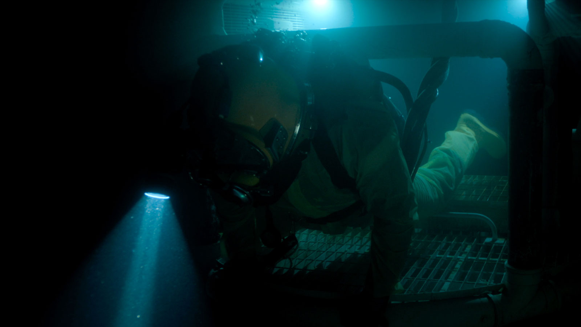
Work out whether the diving helmet located at (248, 124) or pixel (94, 110) is the more distant one.
Answer:
Pixel (94, 110)
Give the 3D distance separating the vertical pipe located at (525, 168) and the horizontal pipe located at (441, 41).
Answer:
0.419 m
How far away does pixel (313, 128) sit from the point where this was shot?
Answer:
1.155 m
closer to camera: pixel (43, 270) or the horizontal pipe located at (441, 41)?
Answer:
The horizontal pipe located at (441, 41)
The vertical pipe located at (525, 168) — depth?
Answer:
1.150 m
Compute the depth of pixel (388, 31) in camera coordinates.
Answer:
1.182 m
